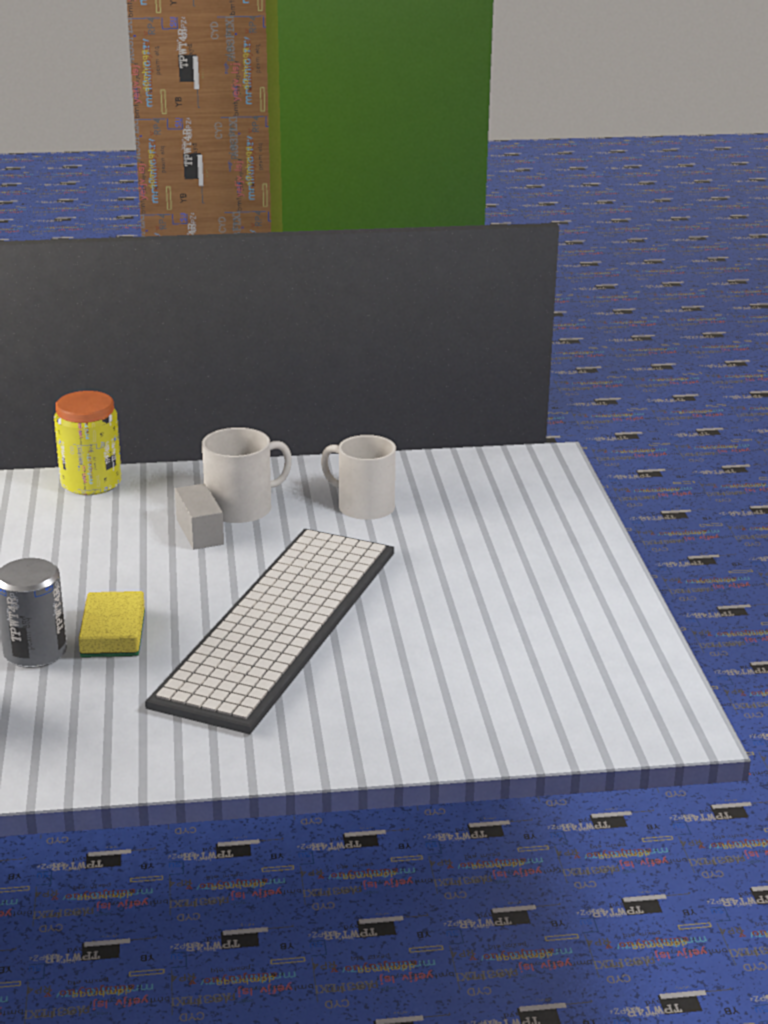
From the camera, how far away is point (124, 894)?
8.577ft

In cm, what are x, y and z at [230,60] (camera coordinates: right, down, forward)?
(-38.2, -112.3, 407.2)

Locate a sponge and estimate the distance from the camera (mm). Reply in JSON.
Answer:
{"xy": [112, 624], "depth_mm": 1934}

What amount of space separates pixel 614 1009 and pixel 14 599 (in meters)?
1.128

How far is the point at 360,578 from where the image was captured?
2063 millimetres

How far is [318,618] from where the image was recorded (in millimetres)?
1972

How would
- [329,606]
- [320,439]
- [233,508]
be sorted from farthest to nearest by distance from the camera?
[320,439]
[233,508]
[329,606]

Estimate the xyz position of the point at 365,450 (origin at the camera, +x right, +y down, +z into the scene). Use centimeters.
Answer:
(-2.6, -8.5, 226.3)

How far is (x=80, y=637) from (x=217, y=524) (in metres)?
0.303

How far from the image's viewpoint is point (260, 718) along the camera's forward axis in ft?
5.926

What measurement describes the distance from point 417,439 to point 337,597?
2.366 ft

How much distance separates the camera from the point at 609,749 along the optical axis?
177.2 cm

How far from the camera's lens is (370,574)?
2073 mm

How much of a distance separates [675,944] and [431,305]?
1063mm

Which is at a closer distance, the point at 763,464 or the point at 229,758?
the point at 229,758

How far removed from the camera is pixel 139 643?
6.351 ft

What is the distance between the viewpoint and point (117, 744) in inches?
69.79

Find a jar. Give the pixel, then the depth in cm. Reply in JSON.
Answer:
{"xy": [87, 443], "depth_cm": 224.2}

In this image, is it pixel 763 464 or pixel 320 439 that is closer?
pixel 320 439
